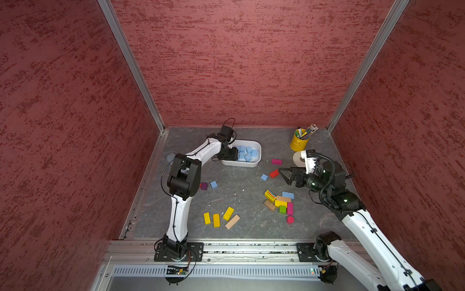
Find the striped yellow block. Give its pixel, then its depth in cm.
(268, 194), 90.2 cm
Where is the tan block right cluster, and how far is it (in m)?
(283, 199), 0.903 m
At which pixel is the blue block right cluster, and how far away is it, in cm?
(285, 194), 92.3 cm
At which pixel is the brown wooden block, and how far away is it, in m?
(268, 203), 0.884 m
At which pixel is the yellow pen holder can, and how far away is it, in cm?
(301, 138), 105.0 cm
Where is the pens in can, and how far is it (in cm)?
(303, 134), 102.6 cm
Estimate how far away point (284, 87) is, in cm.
101.0
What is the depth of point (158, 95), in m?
1.068
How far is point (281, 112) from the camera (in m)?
1.155
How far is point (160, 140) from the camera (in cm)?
121.0
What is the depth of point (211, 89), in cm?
101.4
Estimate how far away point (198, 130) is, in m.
1.215
